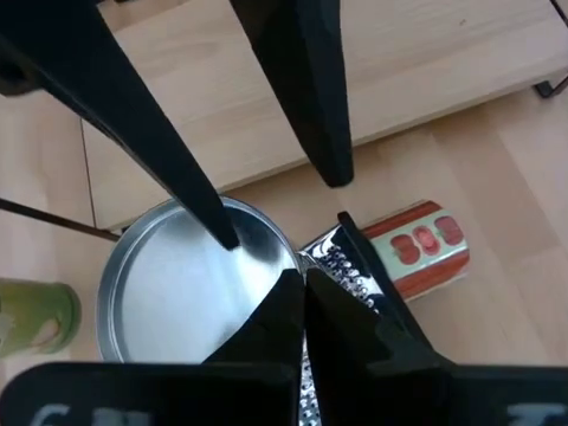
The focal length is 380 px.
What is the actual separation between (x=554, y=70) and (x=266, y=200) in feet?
0.789

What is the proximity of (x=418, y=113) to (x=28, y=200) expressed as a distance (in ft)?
1.300

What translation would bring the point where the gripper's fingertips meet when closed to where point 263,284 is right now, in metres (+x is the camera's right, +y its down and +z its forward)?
(-0.011, 0.002, 0.010)

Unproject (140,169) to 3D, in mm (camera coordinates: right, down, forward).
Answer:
(-126, -38, 329)

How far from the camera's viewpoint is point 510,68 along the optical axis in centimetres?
29.4

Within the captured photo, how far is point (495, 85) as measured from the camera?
293 millimetres

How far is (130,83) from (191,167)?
0.023m

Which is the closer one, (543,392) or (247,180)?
(543,392)

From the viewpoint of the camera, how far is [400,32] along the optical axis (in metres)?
0.319

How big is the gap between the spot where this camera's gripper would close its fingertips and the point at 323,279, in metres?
0.013

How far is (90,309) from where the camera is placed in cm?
35.2

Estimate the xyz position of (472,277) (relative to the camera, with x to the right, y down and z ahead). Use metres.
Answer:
(0.145, 0.050, 0.301)

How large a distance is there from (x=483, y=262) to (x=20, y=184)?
462mm

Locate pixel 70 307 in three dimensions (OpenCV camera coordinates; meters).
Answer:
(-0.198, 0.087, 0.343)

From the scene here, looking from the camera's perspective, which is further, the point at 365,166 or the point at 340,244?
the point at 365,166

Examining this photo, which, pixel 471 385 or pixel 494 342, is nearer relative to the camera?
pixel 471 385

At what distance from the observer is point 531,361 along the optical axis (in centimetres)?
28.0

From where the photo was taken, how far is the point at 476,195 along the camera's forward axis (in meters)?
0.317

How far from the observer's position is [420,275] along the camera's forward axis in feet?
0.822

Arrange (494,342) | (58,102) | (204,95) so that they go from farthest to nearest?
(58,102), (204,95), (494,342)

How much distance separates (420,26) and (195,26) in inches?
7.90

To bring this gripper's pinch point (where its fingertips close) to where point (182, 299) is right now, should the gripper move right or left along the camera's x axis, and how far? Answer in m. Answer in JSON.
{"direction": "left", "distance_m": 0.038}

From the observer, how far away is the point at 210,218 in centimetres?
9.6

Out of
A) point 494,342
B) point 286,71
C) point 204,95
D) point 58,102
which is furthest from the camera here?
point 58,102

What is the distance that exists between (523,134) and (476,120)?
0.038 meters

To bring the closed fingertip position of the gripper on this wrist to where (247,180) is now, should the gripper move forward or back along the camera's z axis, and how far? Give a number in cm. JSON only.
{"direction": "forward", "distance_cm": 20.3}

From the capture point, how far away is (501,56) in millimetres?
298
